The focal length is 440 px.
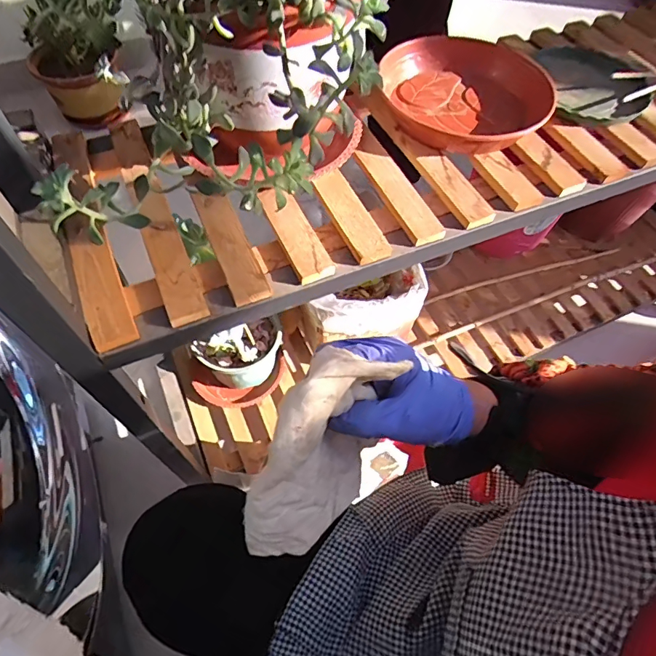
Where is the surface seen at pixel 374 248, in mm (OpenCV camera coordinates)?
(39, -66, 371)

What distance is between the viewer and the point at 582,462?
0.35m

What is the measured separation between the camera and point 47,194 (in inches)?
11.63

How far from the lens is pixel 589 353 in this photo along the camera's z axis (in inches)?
41.86

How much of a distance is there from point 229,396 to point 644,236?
1068mm

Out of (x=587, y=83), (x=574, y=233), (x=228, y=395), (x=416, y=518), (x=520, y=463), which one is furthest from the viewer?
(x=574, y=233)

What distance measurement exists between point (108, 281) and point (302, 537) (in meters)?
0.24

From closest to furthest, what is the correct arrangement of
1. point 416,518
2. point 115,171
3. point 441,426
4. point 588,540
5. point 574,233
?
point 588,540
point 441,426
point 115,171
point 416,518
point 574,233

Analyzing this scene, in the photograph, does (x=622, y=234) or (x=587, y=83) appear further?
(x=622, y=234)

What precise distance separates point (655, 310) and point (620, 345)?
0.513 feet

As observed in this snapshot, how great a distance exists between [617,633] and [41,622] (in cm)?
31.2

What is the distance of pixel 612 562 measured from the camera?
23.0 cm

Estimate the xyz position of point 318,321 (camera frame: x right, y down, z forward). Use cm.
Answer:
(-1.5, -1.0, 72.9)

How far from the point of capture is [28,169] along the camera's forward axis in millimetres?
318

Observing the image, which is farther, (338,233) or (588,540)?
(338,233)

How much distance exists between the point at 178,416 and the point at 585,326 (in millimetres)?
836

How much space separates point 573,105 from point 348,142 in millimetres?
264

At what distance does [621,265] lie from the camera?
1032 mm

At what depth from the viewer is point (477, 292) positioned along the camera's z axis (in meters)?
0.97

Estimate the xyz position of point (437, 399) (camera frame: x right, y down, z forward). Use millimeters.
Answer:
(79, 52, 321)

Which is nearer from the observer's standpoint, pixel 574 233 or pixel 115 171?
pixel 115 171

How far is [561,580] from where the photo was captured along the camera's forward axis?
0.823ft

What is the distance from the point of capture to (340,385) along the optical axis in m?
0.26
